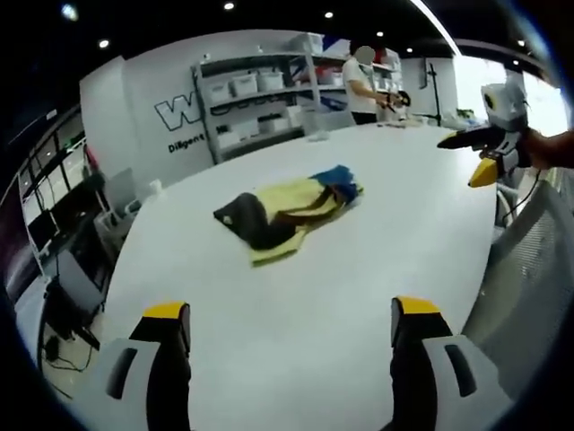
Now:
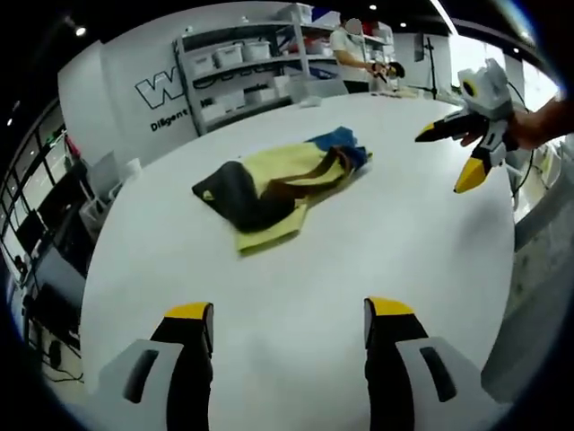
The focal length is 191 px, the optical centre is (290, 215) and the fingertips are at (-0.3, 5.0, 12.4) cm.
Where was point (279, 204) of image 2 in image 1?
[283, 230]
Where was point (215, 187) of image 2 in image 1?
[234, 213]
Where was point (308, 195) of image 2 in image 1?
[306, 223]
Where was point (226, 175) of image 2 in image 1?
[243, 205]
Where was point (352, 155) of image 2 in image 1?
[344, 192]
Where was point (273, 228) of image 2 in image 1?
[278, 247]
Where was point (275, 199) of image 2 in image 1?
[281, 226]
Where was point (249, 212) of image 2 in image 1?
[261, 235]
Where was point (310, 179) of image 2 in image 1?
[308, 211]
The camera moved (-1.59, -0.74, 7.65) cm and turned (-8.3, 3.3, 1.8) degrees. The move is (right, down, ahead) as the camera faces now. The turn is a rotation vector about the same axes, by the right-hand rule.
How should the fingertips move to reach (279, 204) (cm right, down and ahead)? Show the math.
In image 1: (283, 230)
Lens distortion: small
Corrected for the turn = (283, 230) rotated by (8.3, -3.3, -1.8) degrees = (272, 203)
Parallax in x = 272 − 279 = -7 px, too small to triangulate
Depth ≈ 24.1 cm
Right of the camera = (x − centre x) × depth / focal length = (279 − 290) × 24.1 / 191 = -1.4 cm
Down from the camera = (y − centre y) × depth / focal length = (204 − 215) × 24.1 / 191 = -1.4 cm
Offset = (right, down, depth) − fingertips = (-1.4, -1.4, 24.1) − (-0.3, 5.0, 12.4) = (-1.1, -6.4, 11.7) cm
Would closing now pinch that exact spot? no
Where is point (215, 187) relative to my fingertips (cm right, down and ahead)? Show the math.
In image 1: (234, 213)
Lens distortion: small
Corrected for the turn = (234, 213) rotated by (8.3, -3.3, -1.8) degrees = (221, 187)
Parallax in x = 221 − 215 = 6 px, too small to triangulate
Depth ≈ 29.9 cm
Right of the camera ≈ -12.5 cm
Down from the camera ≈ -4.7 cm
Offset = (right, down, depth) − fingertips = (-12.5, -4.7, 29.9) − (-0.3, 5.0, 12.4) = (-12.2, -9.7, 17.5) cm
Would closing now pinch that exact spot? no
